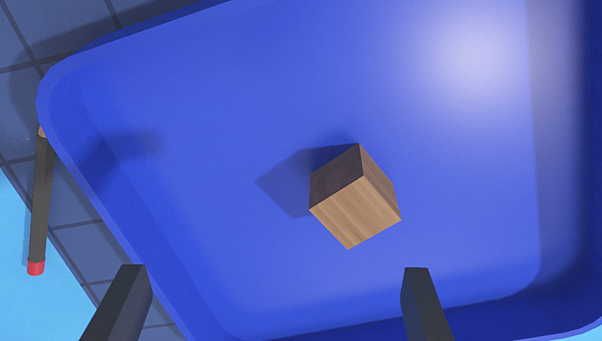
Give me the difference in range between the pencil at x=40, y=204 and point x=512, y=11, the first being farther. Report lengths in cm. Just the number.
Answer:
6.4
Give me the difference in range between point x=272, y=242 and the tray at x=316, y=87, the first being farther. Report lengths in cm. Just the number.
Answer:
5.8
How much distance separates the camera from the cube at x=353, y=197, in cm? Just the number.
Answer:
22.7
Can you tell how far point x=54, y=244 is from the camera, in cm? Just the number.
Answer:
30.5
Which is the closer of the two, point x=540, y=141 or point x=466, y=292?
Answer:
point x=540, y=141
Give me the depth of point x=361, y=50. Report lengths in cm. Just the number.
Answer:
22.2
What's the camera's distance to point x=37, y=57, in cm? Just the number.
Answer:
23.5
